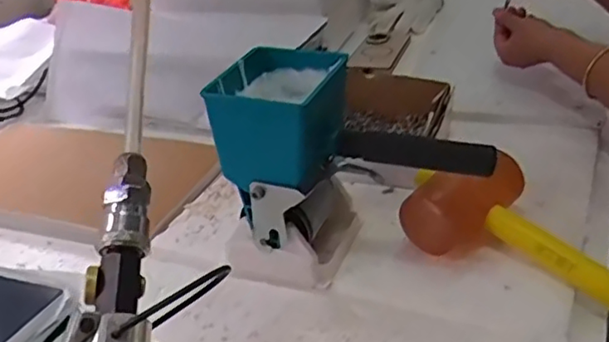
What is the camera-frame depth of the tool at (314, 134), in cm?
53.8
